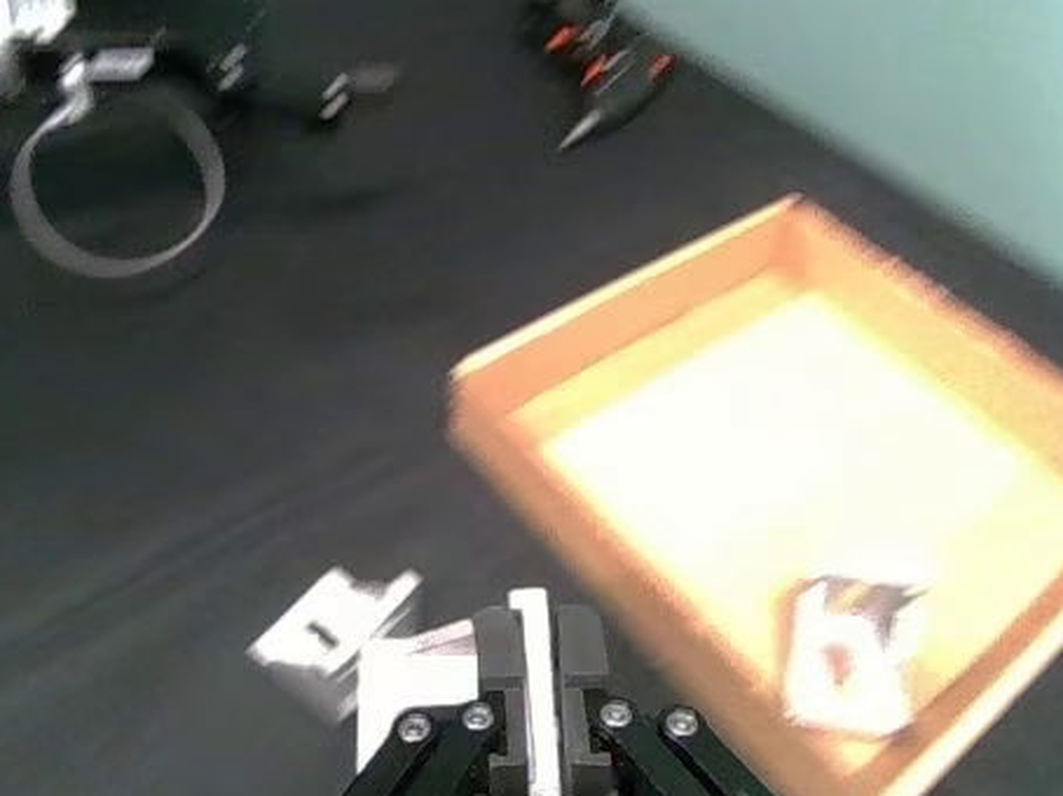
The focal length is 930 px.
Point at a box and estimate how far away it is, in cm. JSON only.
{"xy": [766, 403], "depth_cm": 40.1}
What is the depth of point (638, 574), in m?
0.30
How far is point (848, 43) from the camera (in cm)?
83.7
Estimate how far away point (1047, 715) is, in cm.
31.1
